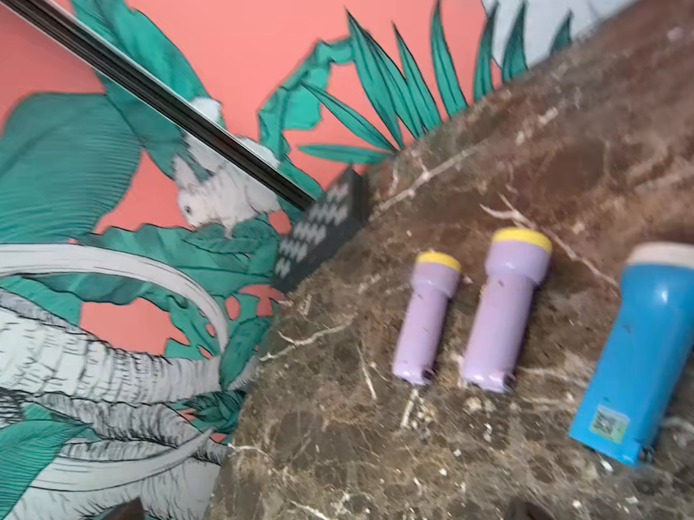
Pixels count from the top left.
> What length does the lilac flashlight at pixel (x=521, y=249) have?
Options: 62 mm | 122 mm
122 mm
> What's the length of the vector from the blue flashlight at pixel (x=678, y=285) to the lilac flashlight at pixel (x=521, y=249)?
Options: 221 mm | 47 mm | 480 mm | 102 mm
102 mm
